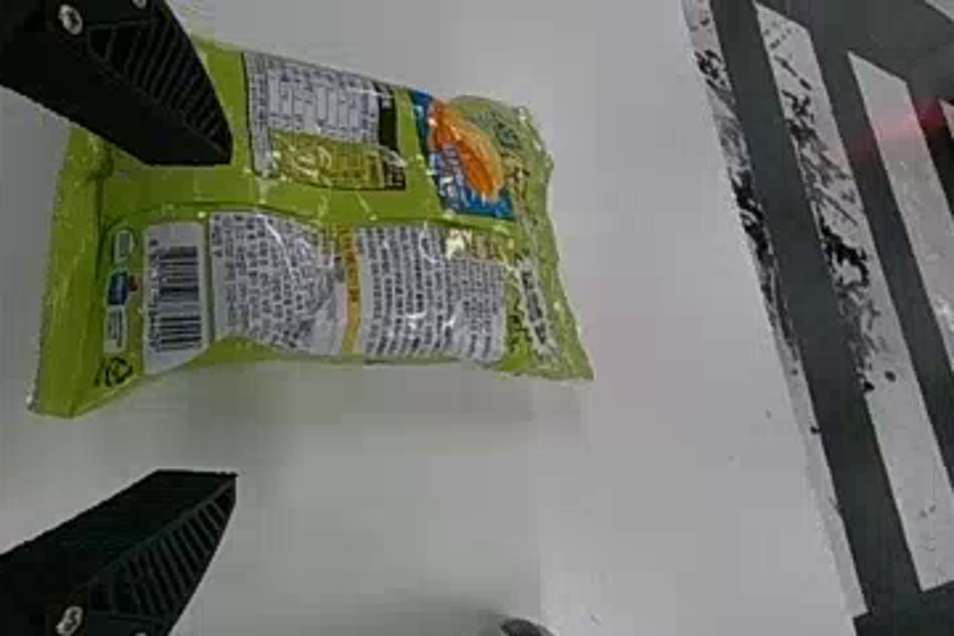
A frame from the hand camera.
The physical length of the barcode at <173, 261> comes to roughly 1.4 inches.
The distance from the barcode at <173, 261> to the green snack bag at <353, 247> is 2.6 inches.
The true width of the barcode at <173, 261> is 0.7 inches.
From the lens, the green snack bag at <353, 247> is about 8.9 inches away.
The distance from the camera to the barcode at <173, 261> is 7.8 inches.
